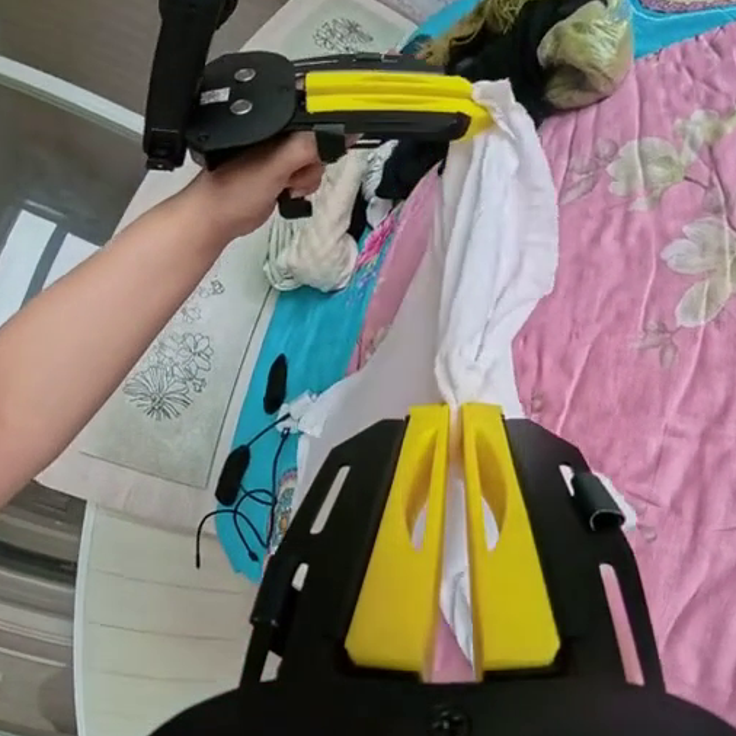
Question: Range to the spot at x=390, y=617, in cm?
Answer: It's roughly 6.0 cm from the lens.

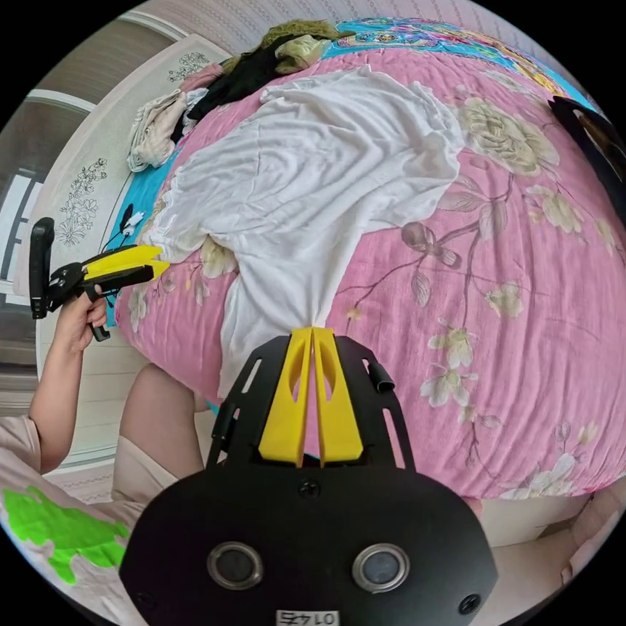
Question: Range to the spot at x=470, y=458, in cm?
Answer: It's roughly 12.2 cm from the lens.

